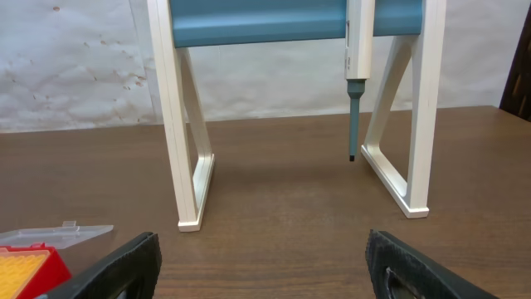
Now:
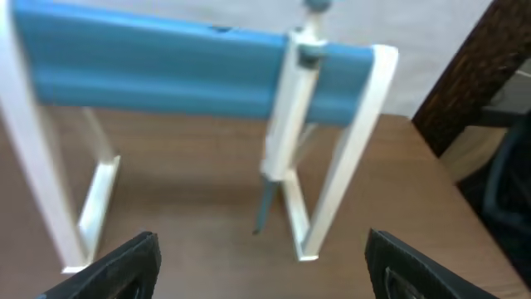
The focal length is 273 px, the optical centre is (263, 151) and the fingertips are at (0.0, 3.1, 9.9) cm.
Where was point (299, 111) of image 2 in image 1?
[369, 8]
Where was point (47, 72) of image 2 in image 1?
[181, 19]
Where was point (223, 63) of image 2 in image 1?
out of view
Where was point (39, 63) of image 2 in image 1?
[176, 13]
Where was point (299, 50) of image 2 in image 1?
out of view
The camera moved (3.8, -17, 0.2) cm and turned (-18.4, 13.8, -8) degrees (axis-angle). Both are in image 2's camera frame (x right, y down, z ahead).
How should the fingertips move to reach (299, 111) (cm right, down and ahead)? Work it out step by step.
Same point in image 1: (369, 8)
Lens distortion: small
With the camera's turn undone = (369, 8) rotated by (18.4, -13.8, 8) degrees = (343, -96)
Parallax in y = -96 − 111 = -207 px
Pixels from centre = -96 − 151 = -247 px
Depth = (focal length × move down − pixels from centre × move ahead) ÷ parallax = (273 × (-17) − (-247) × 0.2) ÷ (-207) = (-4641 − (-49.4)) ÷ (-207) = -4591.6 ÷ (-207) = 22.2 cm
Right of the camera = (x − centre x) × depth ÷ focal length = (299 − 263) × 22.2 ÷ 273 = 2.9 cm
Down from the camera = (y − centre y) × depth ÷ focal length = (111 − 151) × 22.2 ÷ 273 = -3.3 cm
From the fingertips = (right, down, depth) − fingertips = (2.9, -3.3, 22.2) − (0.0, 3.1, 9.9) = (2.9, -6.4, 12.3) cm
Between the fingers? no
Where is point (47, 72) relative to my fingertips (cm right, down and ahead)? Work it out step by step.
Same point in image 1: (181, 19)
Lens distortion: small
With the camera's turn undone = (181, 19) rotated by (18.4, -13.8, 8) degrees = (101, -165)
Parallax in y = -165 − 72 = -237 px
Pixels from centre = -165 − 151 = -316 px
Depth = (focal length × move down − pixels from centre × move ahead) ÷ parallax = (273 × (-17) − (-316) × 0.2) ÷ (-237) = (-4641 − (-63.2)) ÷ (-237) = -4577.8 ÷ (-237) = 19.3 cm
Right of the camera ≈ -15.5 cm
Down from the camera ≈ -5.6 cm
From the fingertips = (right, down, depth) − fingertips = (-15.5, -5.6, 19.3) − (0.0, 3.1, 9.9) = (-15.5, -8.7, 9.4) cm
Between the fingers? no
